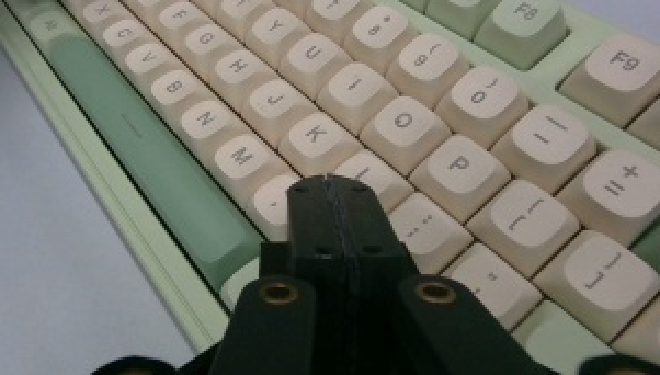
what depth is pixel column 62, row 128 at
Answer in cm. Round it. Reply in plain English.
Estimated at 15 centimetres.
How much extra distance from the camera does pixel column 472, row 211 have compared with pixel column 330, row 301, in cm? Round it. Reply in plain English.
By about 4 centimetres.
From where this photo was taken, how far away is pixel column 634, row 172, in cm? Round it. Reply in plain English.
Maybe 11 centimetres.
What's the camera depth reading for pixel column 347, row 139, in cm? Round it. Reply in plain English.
Roughly 13 centimetres from the viewpoint.
